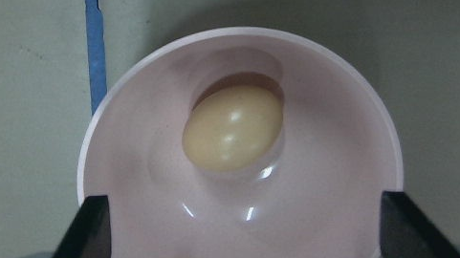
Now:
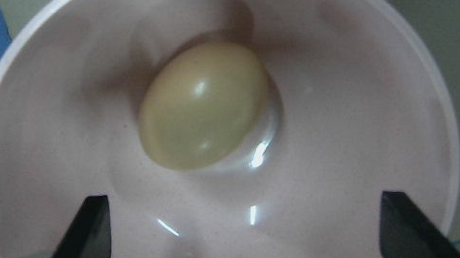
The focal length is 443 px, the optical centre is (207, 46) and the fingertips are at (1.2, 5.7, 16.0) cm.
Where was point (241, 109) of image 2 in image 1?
[260, 138]
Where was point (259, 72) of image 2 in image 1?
[280, 115]
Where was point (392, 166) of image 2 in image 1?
[352, 205]
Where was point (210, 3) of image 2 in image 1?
[256, 57]
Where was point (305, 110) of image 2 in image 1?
[301, 150]
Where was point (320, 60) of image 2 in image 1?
[322, 118]
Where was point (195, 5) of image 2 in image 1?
[248, 56]
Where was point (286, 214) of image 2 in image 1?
[266, 221]
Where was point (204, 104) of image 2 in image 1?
[237, 128]
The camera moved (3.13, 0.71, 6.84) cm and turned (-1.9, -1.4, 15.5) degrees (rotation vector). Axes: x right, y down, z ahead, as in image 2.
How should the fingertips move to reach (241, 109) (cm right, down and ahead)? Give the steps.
In image 1: (260, 138)
Lens distortion: small
With the camera's turn undone = (260, 138) rotated by (1.9, 1.4, -15.5) degrees = (291, 104)
Shift in x = 291 - 241 = 50 px
Pixels from centre = 291 - 207 = 84 px
Depth = (focal length · move right - pixels from centre · move ahead) / shift = (443 · 3.13 - 84 · 6.84) / 50 = (1386.59 - 574.56) / 50 = 812.03 / 50 = 16.2 cm
Right of the camera = (x - centre x) · depth / focal length = (241 - 207) · 16.2 / 443 = 1.2 cm
Down from the camera = (y - centre y) · depth / focal length = (109 - 46) · 16.2 / 443 = 2.3 cm
From the fingertips = (right, down, depth) - fingertips = (1.2, 2.3, 16.2) - (1.2, 5.7, 16.0) = (0.0, -3.4, 0.2) cm
Would closing now pinch that exact spot? no
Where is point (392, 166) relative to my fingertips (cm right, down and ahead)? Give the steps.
In image 1: (352, 205)
Lens distortion: small
With the camera's turn undone = (352, 205) rotated by (1.9, 1.4, -15.5) degrees = (398, 144)
Shift in y = 144 - 166 = -22 px
Pixels from centre = 144 - 46 = 98 px
Depth = (focal length · move down - pixels from centre · move ahead) / shift = (443 · 0.71 - 98 · 6.84) / (-22) = (314.53 - 670.32) / (-22) = -355.79 / (-22) = 16.2 cm
Right of the camera = (x - centre x) · depth / focal length = (392 - 207) · 16.2 / 443 = 6.8 cm
Down from the camera = (y - centre y) · depth / focal length = (166 - 46) · 16.2 / 443 = 4.4 cm
From the fingertips = (right, down, depth) - fingertips = (6.8, 4.4, 16.2) - (1.2, 5.7, 16.0) = (5.6, -1.3, 0.2) cm
Would closing now pinch that exact spot? no
